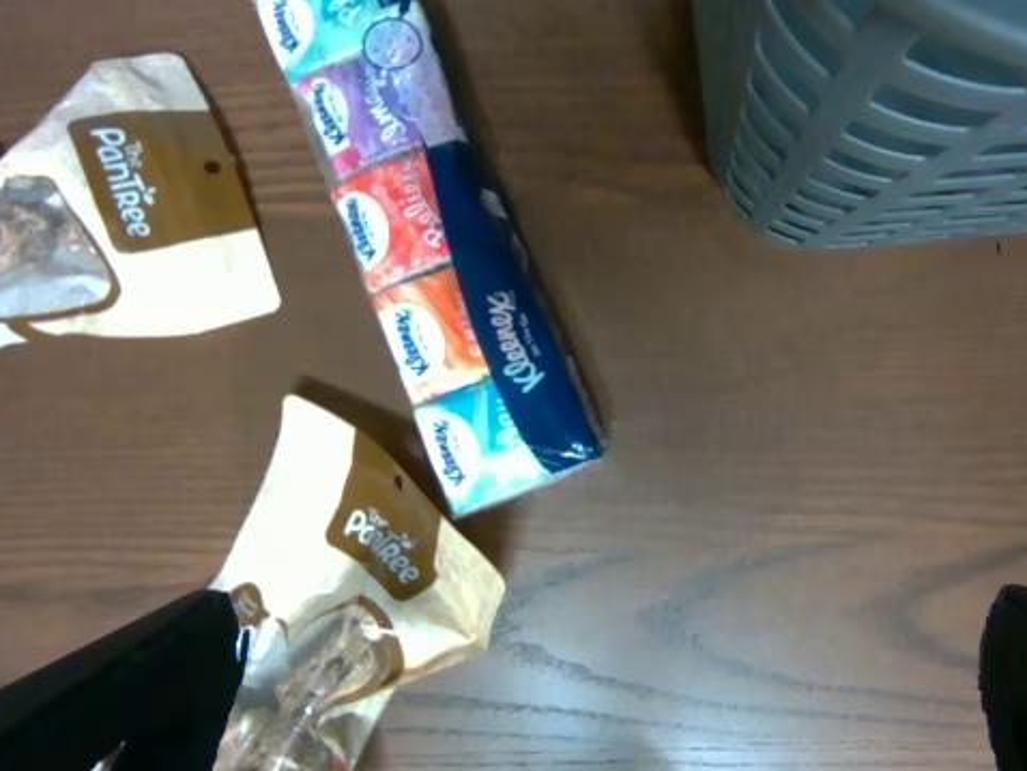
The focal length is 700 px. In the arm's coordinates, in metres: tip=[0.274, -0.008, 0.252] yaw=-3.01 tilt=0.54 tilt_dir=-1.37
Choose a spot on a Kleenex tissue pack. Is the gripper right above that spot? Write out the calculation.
Kleenex tissue pack: pixel (450, 278)
Spot straight below the gripper: (588, 494)
Offset right in the picture ≈ -0.061 m
Offset up in the picture ≈ 0.097 m
Picture right, in the arm's axes = (cos(yaw), sin(yaw)) = (cos(-3.01), sin(-3.01)) = (-0.991, -0.131)
Picture up, in the arm's axes = (-sin(yaw), cos(yaw)) = (0.131, -0.991)
Move = offset right × picture right + offset up × picture up = -0.061 × (-0.991, -0.131) + 0.097 × (0.131, -0.991) = (0.073, -0.088) m
Target = tip + move = (0.274, -0.008) + (0.073, -0.088) = (0.347, -0.096) m
Length of the move = √(0.073² + (-0.088)²) = 0.114 m
Lined up (within 0.02 m)? 0.114 ≥ 0.02, so no
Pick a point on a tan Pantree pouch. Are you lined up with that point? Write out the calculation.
Tan Pantree pouch: pixel (362, 589)
Spot straight below the gripper: (588, 494)
Offset right in the picture ≈ -0.108 m
Offset up in the picture ≈ -0.045 m
Picture right, in the arm's axes = (cos(yaw), sin(yaw)) = (cos(-3.01), sin(-3.01)) = (-0.991, -0.131)
Picture up, in the arm's axes = (-sin(yaw), cos(yaw)) = (0.131, -0.991)
Move = offset right × picture right + offset up × picture up = -0.108 × (-0.991, -0.131) + (-0.045) × (0.131, -0.991) = (0.101, 0.059) m
Target = tip + move = (0.274, -0.008) + (0.101, 0.059) = (0.375, 0.051) m
Length of the move = √(0.101² + 0.059²) = 0.117 m
Lined up (within 0.02 m)? 0.117 ≥ 0.02, so no
